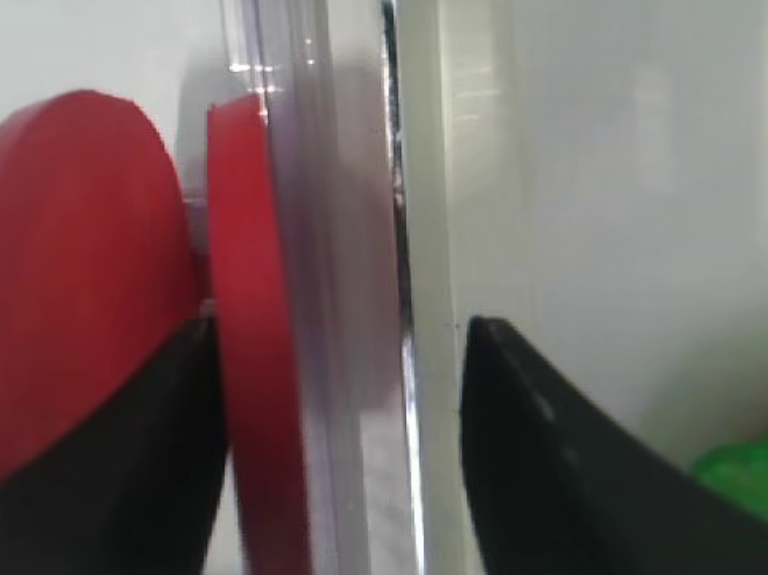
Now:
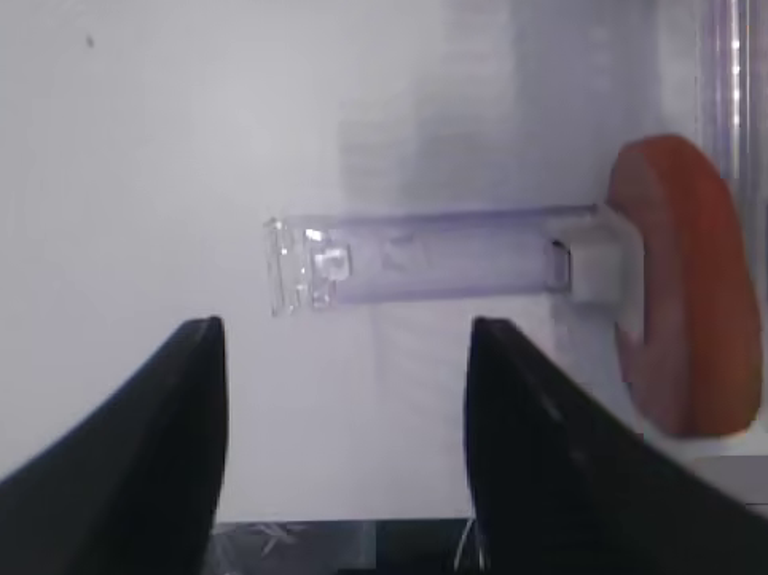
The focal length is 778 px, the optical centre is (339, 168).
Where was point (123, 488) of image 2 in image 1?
on the gripper
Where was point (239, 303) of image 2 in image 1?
out of view
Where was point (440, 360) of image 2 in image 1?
out of view
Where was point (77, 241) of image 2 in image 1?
out of view
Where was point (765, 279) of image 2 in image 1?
out of view
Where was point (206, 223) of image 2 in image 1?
out of view
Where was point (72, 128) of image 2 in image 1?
out of view
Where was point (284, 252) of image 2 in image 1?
out of view
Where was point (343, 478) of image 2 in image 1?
out of view
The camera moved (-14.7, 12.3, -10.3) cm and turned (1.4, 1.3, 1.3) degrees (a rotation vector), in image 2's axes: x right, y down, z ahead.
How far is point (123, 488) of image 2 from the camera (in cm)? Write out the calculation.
Match in image 1: it moves with the camera, so can't triangulate
Depth ≈ 7.3 cm
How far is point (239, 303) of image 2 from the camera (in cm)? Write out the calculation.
Match in image 1: out of view, so can't triangulate
Depth ≈ 31.3 cm
